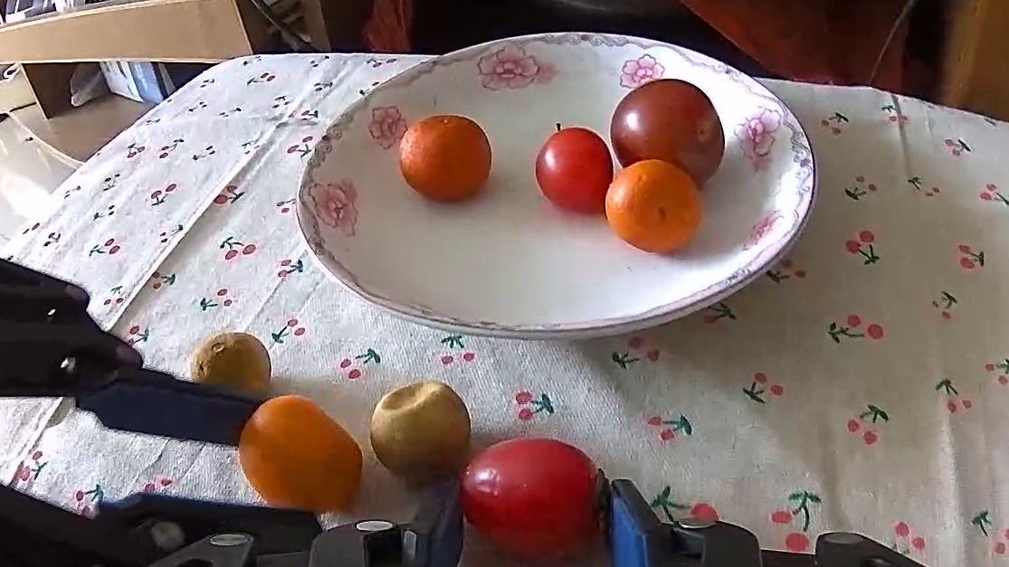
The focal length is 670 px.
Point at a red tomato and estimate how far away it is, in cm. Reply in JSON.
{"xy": [530, 497], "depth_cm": 13.6}
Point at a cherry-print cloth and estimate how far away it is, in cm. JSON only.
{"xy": [989, 384], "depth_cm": 17.6}
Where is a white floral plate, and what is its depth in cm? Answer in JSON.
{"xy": [772, 255], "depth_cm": 17.7}
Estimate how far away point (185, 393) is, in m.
0.16
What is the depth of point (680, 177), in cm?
21.0
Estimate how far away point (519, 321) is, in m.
0.21
